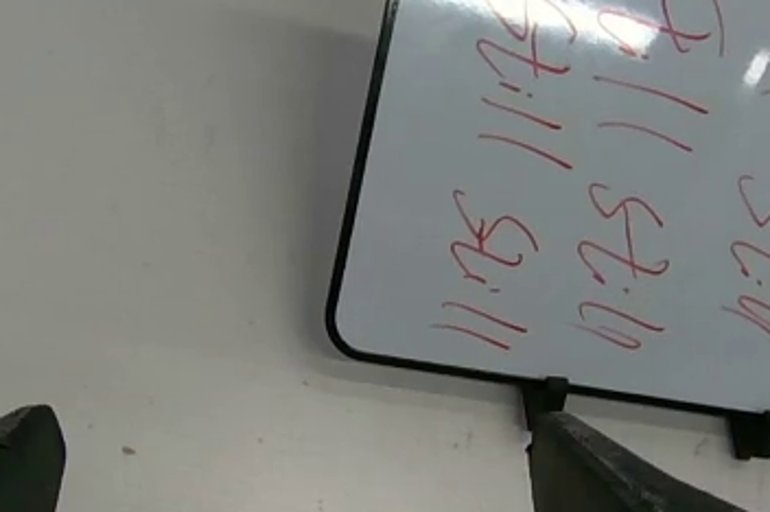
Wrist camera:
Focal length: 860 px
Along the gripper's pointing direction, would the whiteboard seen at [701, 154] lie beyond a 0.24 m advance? yes
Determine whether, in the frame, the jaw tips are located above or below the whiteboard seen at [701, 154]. below
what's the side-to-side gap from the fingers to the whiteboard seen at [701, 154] right: 0.215 m
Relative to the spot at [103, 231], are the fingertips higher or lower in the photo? lower
